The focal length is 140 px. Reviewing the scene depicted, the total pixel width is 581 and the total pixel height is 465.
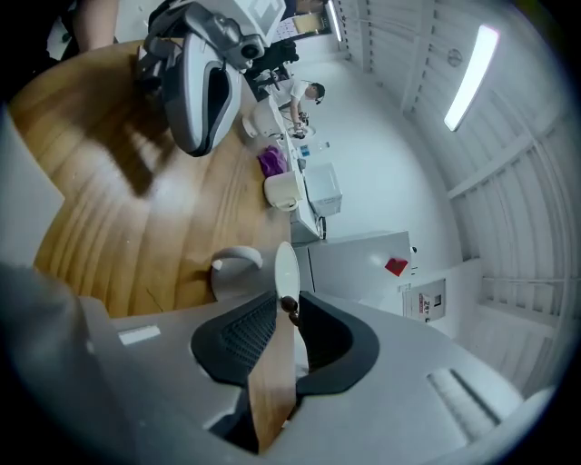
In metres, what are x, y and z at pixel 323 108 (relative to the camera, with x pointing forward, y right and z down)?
(1.868, 0.572, -2.068)

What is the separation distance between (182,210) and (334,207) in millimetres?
1138

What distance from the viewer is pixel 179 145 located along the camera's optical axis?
0.09 metres

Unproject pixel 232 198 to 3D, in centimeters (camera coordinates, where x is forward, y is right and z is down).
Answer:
(22.6, -9.9, -5.4)

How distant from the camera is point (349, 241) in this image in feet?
3.22

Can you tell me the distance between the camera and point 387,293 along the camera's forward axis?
0.87 meters

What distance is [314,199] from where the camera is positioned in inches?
38.57

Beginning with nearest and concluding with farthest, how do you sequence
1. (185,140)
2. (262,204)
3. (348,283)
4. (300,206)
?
(185,140), (262,204), (300,206), (348,283)

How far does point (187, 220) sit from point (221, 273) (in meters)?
0.07

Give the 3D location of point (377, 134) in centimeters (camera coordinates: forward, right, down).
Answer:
(155.0, 124.9, -136.0)

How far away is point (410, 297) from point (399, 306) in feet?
0.46

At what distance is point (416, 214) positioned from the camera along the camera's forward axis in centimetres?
126.3

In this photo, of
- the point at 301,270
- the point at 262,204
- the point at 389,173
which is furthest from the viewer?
the point at 389,173

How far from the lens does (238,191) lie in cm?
24.5

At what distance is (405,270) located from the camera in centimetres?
83.0

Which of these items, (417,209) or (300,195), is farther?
(417,209)

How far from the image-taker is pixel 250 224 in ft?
0.87

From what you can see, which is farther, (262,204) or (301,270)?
(301,270)

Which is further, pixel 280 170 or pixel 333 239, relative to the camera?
pixel 333 239

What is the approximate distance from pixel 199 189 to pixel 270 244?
21.1 cm

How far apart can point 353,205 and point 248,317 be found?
1.67 metres

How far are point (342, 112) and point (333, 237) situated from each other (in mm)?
2047

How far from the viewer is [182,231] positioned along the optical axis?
0.13 m
